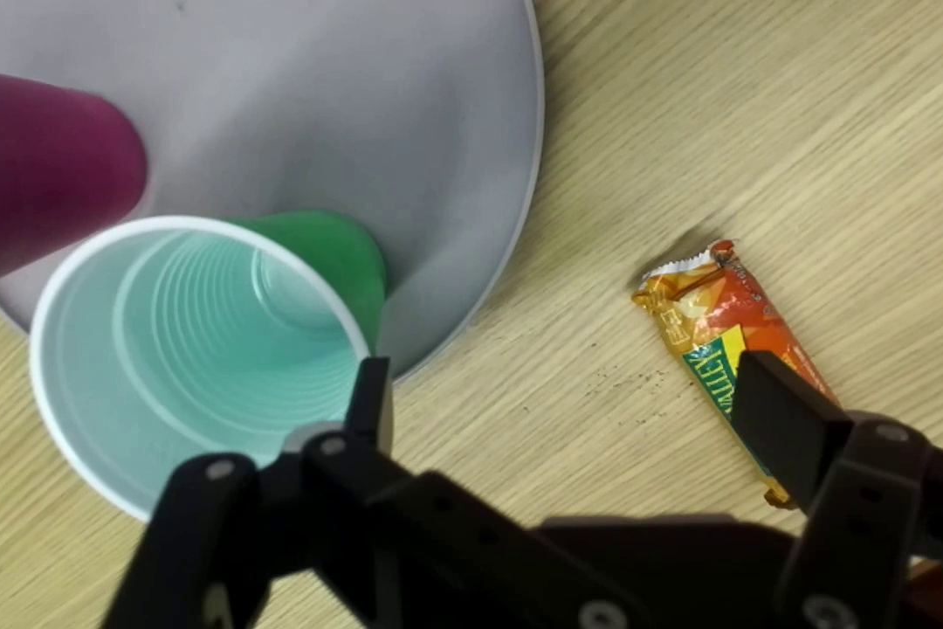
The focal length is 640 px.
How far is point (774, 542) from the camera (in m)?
0.094
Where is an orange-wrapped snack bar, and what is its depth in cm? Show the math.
Location: (761, 314)
Edges: (689, 370), (777, 312)
Span in pixels = √((777 - 689)² + (370 - 312)²) = 105 px
Physical span ≈ 4.0 cm
Depth = focal length × physical span / span in pixels = 640 × 4.0 / 105 = 24.4 cm
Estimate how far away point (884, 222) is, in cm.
25.5
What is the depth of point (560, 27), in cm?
24.8
